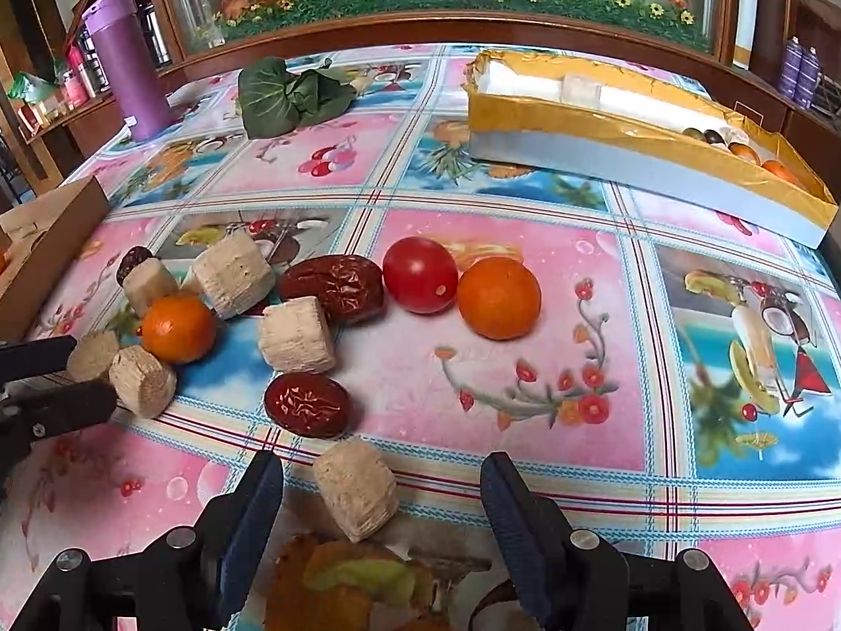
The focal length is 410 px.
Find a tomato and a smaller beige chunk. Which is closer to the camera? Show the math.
Tomato: at (420, 273), depth: about 15.0 cm
Smaller beige chunk: at (358, 484), depth: about 10.4 cm
Compare the depths: 10.4 < 15.0
Closer: smaller beige chunk
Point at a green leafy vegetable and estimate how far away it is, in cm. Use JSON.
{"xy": [281, 101], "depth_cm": 29.8}
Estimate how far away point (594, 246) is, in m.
0.176
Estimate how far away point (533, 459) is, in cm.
12.4
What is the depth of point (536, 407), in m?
0.135
